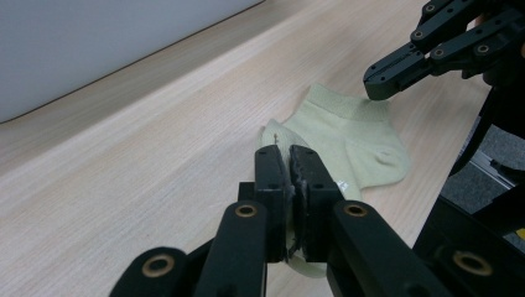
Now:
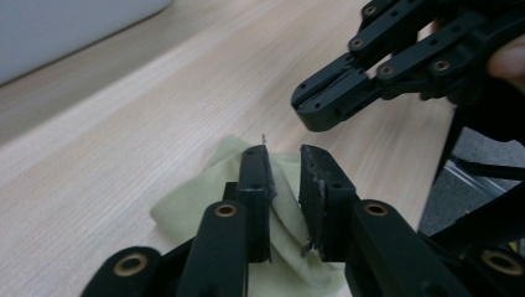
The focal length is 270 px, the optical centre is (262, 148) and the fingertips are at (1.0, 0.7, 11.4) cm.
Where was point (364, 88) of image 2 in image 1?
[420, 66]
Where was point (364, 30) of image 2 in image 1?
[424, 24]
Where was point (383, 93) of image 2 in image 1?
[433, 70]
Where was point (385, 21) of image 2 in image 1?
[442, 17]
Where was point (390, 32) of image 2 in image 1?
[446, 25]
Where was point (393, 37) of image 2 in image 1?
[447, 29]
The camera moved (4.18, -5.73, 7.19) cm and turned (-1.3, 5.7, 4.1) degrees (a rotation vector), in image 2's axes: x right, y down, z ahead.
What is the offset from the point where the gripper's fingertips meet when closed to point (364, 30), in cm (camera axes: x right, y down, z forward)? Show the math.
Match in image 1: (424, 24)
Lens distortion: too large to triangulate
Estimated depth ≈ 14.3 cm
Right of the camera = (x − centre x) × depth / focal length = (364 − 262) × 14.3 / 270 = 5.4 cm
Down from the camera = (y − centre y) × depth / focal length = (30 − 148) × 14.3 / 270 = -6.2 cm
Offset = (right, down, depth) − fingertips = (5.4, -6.2, 14.3) − (1.0, 0.7, 11.4) = (4.4, -6.9, 2.9) cm
Between the fingers? no
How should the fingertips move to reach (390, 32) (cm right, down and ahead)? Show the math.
Match in image 1: (446, 25)
Lens distortion: too large to triangulate
Estimated depth ≈ 13.9 cm
Right of the camera = (x − centre x) × depth / focal length = (390 − 262) × 13.9 / 270 = 6.6 cm
Down from the camera = (y − centre y) × depth / focal length = (32 − 148) × 13.9 / 270 = -6.0 cm
Offset = (right, down, depth) − fingertips = (6.6, -6.0, 13.9) − (1.0, 0.7, 11.4) = (5.6, -6.7, 2.5) cm
Between the fingers? no
